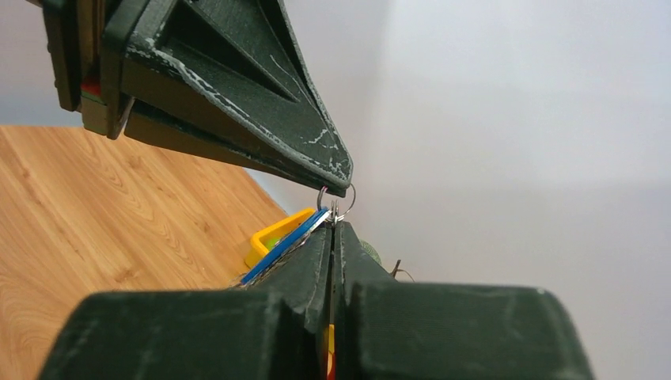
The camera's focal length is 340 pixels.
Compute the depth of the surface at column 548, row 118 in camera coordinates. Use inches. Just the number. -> 24.5
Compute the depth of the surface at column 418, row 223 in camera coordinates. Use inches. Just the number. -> 29.2
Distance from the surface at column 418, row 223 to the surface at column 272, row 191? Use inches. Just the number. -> 14.6
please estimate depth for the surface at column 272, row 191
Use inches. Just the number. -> 34.3
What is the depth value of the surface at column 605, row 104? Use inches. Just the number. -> 23.1
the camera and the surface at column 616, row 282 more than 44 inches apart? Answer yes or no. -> No
